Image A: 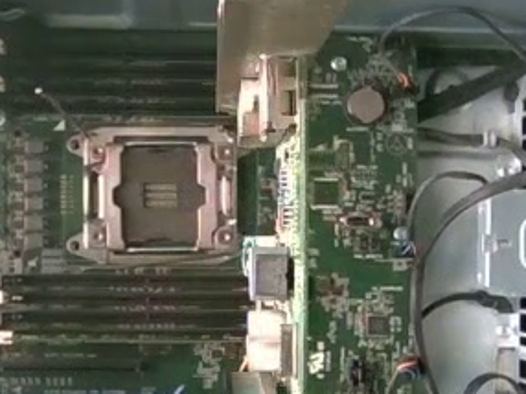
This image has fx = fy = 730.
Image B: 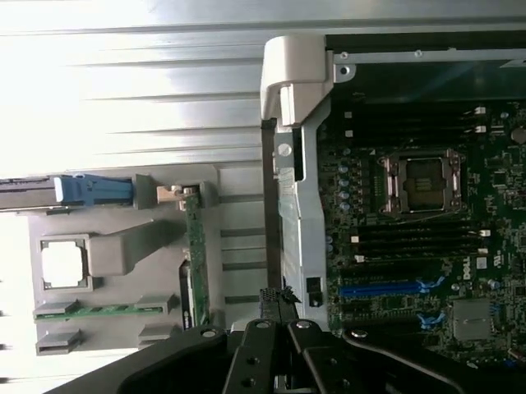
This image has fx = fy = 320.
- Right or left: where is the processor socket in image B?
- Right
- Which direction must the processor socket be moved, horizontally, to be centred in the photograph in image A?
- Right
